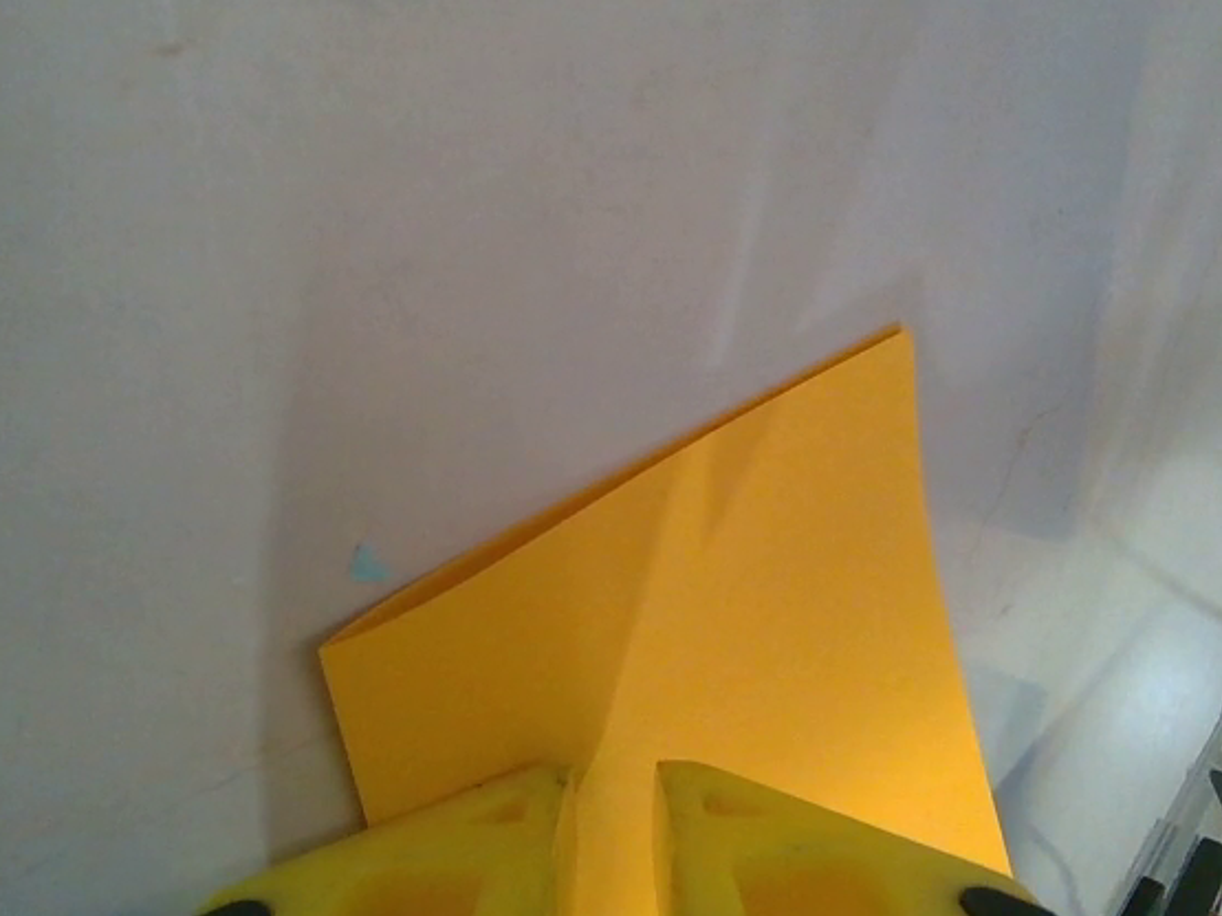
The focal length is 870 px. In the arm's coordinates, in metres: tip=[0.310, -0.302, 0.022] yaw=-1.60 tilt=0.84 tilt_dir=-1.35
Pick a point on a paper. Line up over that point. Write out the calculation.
Paper: at (725, 606)
Spot straight below the gripper: (586, 791)
Gap right in the picture ≈ 0.025 m
Gap up in the picture ≈ 0.015 m
Picture right, in the arm's axes = (cos(yaw), sin(yaw)) = (cos(-1.60), sin(-1.60)) = (-0.029, -1.000)
Picture up, in the arm's axes = (-sin(yaw), cos(yaw)) = (1.000, -0.029)
Move = gap right × picture right + gap up × picture up = 0.025 × (-0.029, -1.000) + 0.015 × (1.000, -0.029) = (0.014, -0.025) m
New position = tip + move = (0.310, -0.302) + (0.014, -0.025) = (0.324, -0.327) m
Length of the move = √(0.014² + (-0.025)²) = 0.029 m
Lined up before moving (within 0.02 m)? 0.029 ≥ 0.02, so no
